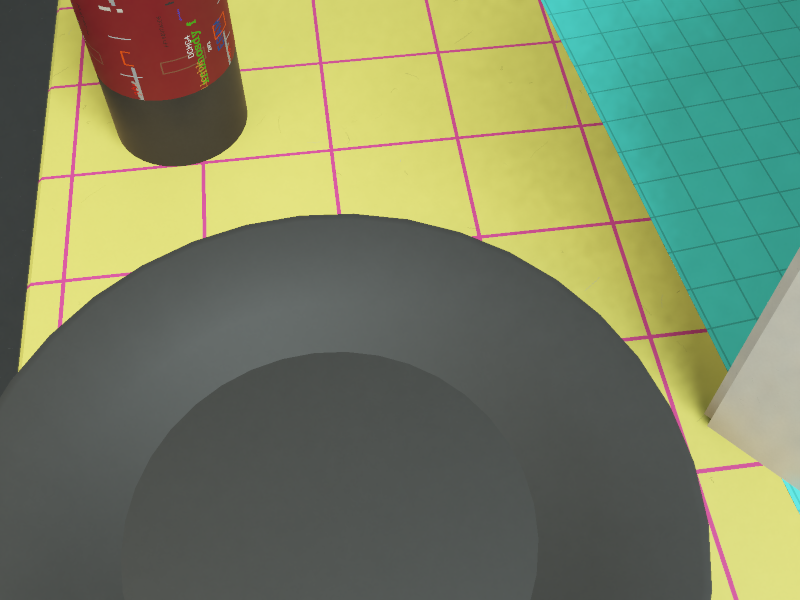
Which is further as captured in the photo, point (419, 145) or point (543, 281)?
point (419, 145)

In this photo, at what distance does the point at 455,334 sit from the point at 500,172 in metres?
0.094

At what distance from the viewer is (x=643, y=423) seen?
0.327 metres

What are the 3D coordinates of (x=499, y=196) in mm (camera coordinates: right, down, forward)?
(43, -45, 411)

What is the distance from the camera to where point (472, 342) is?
0.358 metres

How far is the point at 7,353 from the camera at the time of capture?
3.834 ft

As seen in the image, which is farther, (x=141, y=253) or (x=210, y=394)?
(x=141, y=253)

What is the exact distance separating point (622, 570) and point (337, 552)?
94 millimetres

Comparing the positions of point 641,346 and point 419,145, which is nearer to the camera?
point 641,346

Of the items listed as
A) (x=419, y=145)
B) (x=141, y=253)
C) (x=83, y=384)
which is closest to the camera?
(x=83, y=384)

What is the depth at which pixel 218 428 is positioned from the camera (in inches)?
13.56

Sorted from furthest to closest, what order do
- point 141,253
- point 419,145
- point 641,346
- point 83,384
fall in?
point 419,145
point 141,253
point 641,346
point 83,384

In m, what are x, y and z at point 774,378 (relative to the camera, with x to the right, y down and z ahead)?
(0.121, 0.025, 0.305)

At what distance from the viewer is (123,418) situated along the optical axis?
34.1cm

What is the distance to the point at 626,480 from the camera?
1.053ft

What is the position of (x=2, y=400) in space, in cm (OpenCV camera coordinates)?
(-13.8, 3.5, 32.9)

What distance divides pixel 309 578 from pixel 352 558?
16 mm

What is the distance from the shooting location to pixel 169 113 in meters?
0.395

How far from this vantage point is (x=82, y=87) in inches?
17.68

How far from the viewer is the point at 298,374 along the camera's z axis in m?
0.357

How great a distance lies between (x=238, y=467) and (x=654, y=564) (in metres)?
0.145

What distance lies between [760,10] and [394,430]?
0.300m

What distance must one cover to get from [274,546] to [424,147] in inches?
7.62
